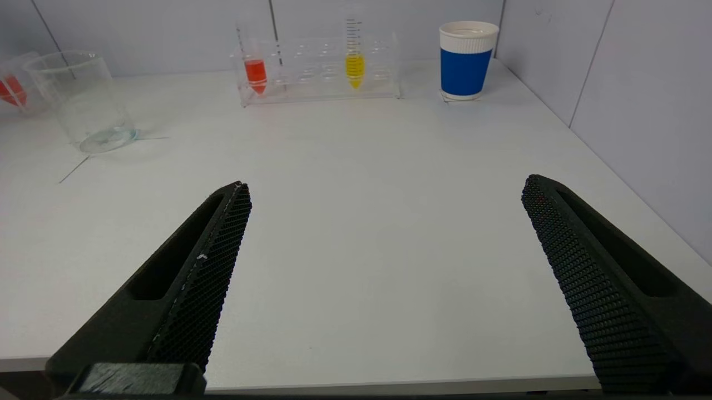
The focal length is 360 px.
Q: Range to the rack @ 320,71? Report lengths in centimetres.
A: roughly 55.4 cm
Q: Where along the depth axis is the point at 389,299, counting from the camera? Report lengths in centimetres.
A: roughly 26.1 cm
Q: How much farther into the scene does the point at 429,173 lie than the point at 335,268? Report lengths in centimetres.
A: roughly 9.7 cm
Q: So how far away from us is the point at 523,311 in this picture? Report lengths in centimetres.
A: roughly 24.7 cm
